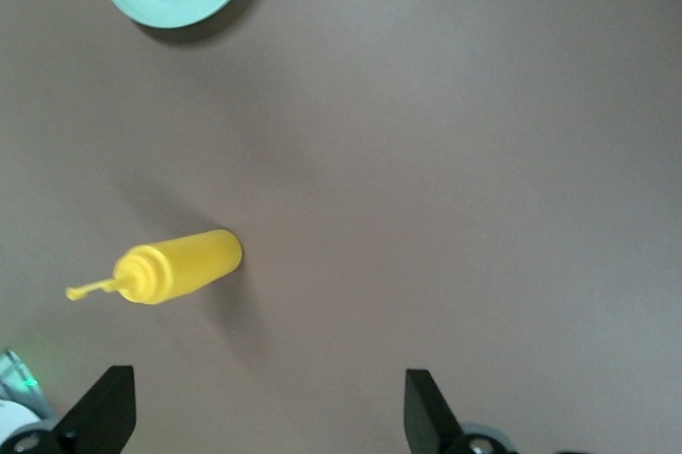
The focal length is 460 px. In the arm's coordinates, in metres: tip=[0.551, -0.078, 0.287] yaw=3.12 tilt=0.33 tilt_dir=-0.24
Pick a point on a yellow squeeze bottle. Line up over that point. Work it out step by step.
Yellow squeeze bottle: at (154, 273)
Where the gripper would land: (386, 260)
Gap right in the picture ≈ -0.150 m
Gap up in the picture ≈ 0.006 m (as if seen from straight overhead; perspective puts the point's pixel below the landing spot)
Picture right, in the arm's axes = (cos(yaw), sin(yaw)) = (cos(3.12), sin(3.12)) = (-1.000, 0.022)
Picture up, in the arm's axes = (-sin(yaw), cos(yaw)) = (-0.022, -1.000)
Move = gap right · picture right + gap up · picture up = -0.150 · (-1.000, 0.022) + 0.006 · (-0.022, -1.000) = (0.150, -0.009) m
Target = tip + move = (0.551, -0.078) + (0.150, -0.009) = (0.701, -0.087) m
Distance to move = √(0.150² + (-0.009)²) = 0.150 m
Lined up before the move (within 0.02 m)? 0.150 ≥ 0.02, so no
